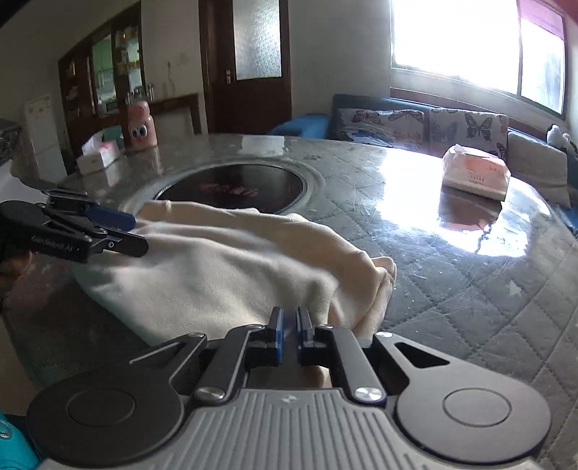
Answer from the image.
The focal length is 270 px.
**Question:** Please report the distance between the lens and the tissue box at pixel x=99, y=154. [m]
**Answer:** 0.54 metres

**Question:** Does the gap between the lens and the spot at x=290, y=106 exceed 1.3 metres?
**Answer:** Yep

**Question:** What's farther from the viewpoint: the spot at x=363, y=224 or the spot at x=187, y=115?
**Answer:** The spot at x=187, y=115

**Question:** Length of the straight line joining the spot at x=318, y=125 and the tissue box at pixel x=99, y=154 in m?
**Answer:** 1.29 metres

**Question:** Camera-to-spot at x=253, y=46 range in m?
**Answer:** 2.02 metres

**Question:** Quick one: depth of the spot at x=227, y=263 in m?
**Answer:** 0.19 metres

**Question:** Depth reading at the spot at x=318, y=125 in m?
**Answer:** 1.52 metres

